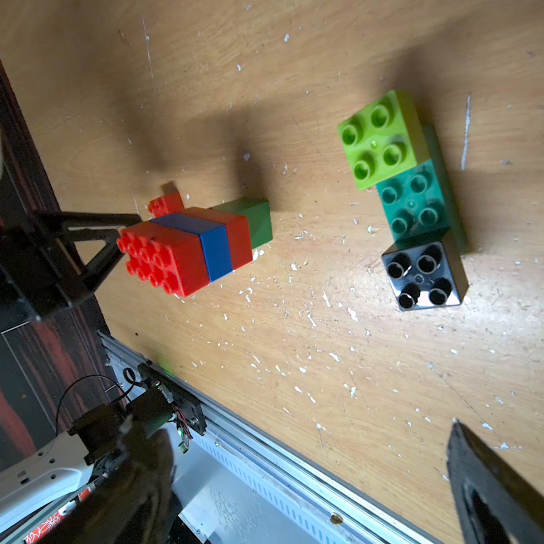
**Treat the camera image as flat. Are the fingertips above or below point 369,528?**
Above

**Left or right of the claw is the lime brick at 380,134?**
Right

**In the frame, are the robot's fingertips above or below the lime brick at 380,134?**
Below

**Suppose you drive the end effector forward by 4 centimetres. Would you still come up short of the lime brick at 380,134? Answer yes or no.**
Yes

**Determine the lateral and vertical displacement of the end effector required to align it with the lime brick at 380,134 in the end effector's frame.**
Right: 3.3 centimetres / up: 7.7 centimetres

